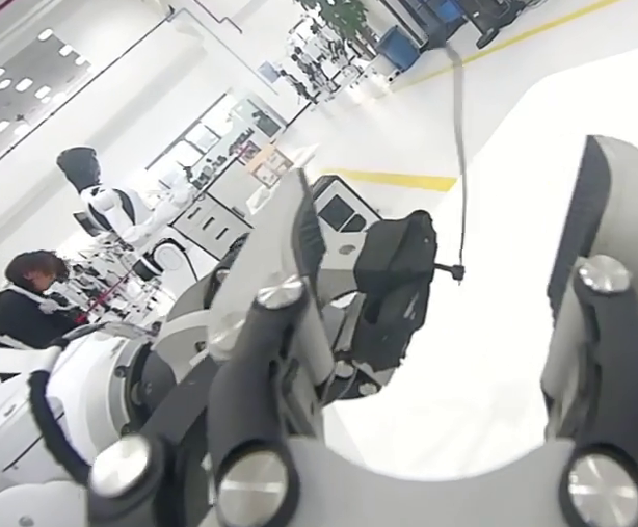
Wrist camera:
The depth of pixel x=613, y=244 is 8 cm.
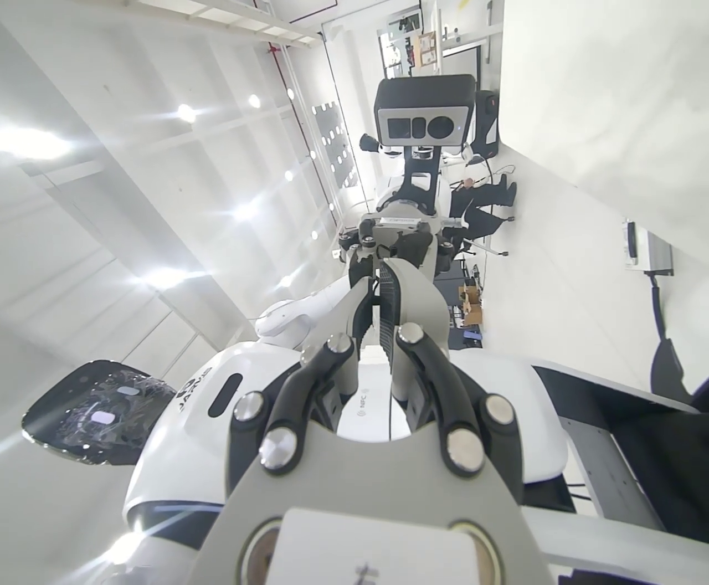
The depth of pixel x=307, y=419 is 7 cm.
